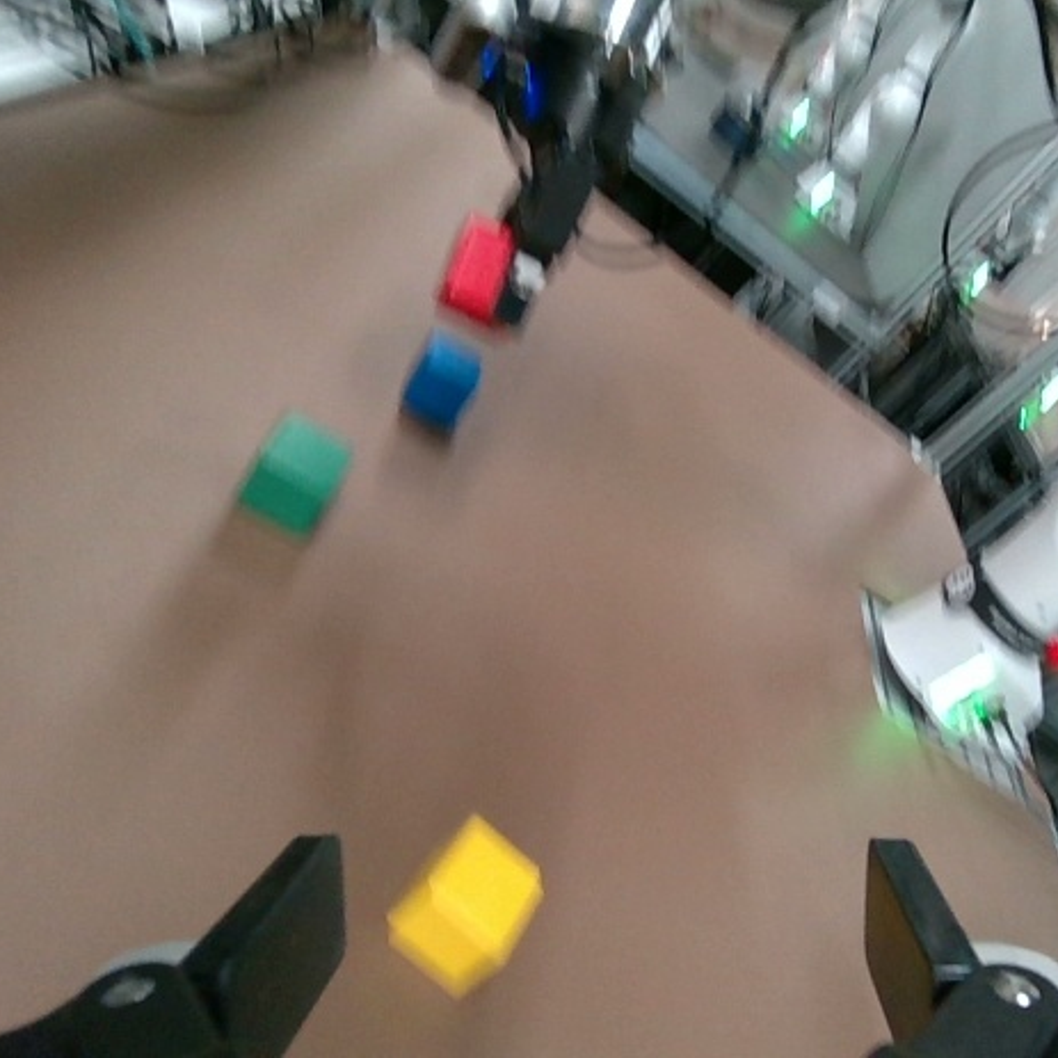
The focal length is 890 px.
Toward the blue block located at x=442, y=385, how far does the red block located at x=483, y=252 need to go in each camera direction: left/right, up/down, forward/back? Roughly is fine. left: 3 inches, down: 2 inches and forward: 6 inches
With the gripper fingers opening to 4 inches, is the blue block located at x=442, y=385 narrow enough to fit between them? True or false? true
